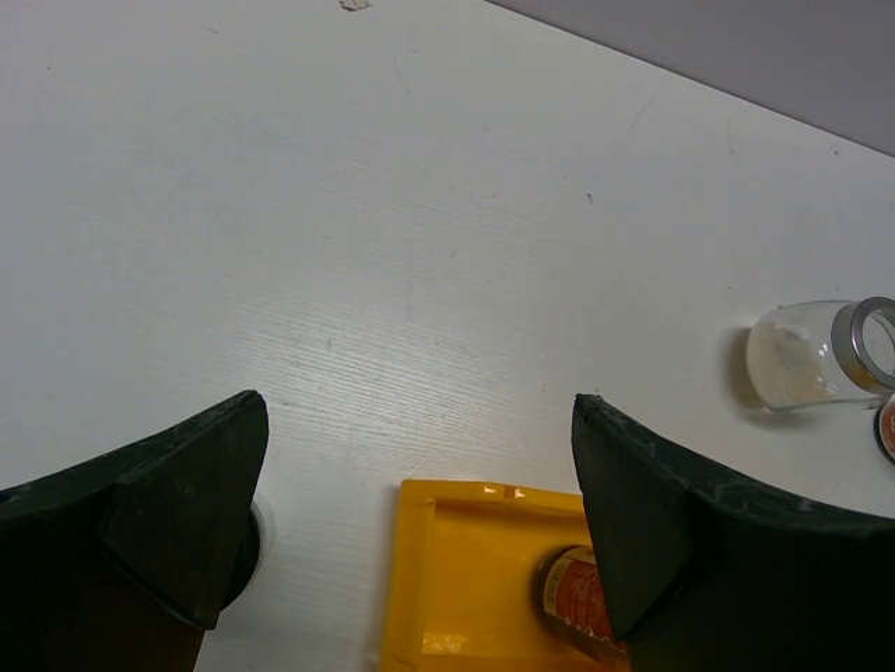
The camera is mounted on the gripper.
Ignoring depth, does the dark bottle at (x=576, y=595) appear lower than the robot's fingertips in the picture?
Yes.
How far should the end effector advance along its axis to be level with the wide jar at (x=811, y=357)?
Around 16.3 cm.
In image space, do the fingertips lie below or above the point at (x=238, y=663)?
Above.
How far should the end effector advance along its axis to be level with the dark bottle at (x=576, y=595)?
Around 0.5 cm.
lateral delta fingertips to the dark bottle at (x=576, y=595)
Right: 8.6 cm.
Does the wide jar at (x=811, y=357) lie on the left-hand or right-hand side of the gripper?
Right.
